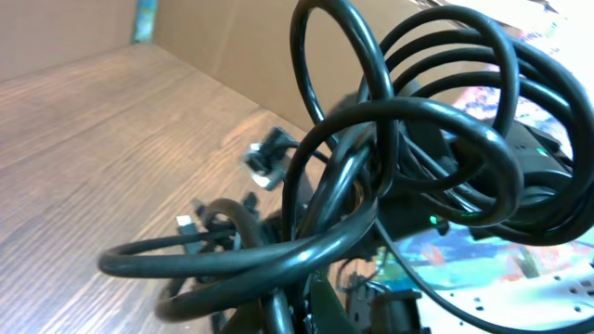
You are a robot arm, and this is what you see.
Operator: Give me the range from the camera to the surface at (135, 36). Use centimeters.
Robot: 82.6 centimeters
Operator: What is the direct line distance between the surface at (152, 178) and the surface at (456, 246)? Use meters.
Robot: 0.931 meters
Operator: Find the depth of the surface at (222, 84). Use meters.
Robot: 0.873 meters
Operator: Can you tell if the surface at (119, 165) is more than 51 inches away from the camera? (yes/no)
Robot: No
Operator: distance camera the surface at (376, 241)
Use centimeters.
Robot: 23.8 centimeters
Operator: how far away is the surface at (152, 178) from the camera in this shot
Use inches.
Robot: 21.4 inches
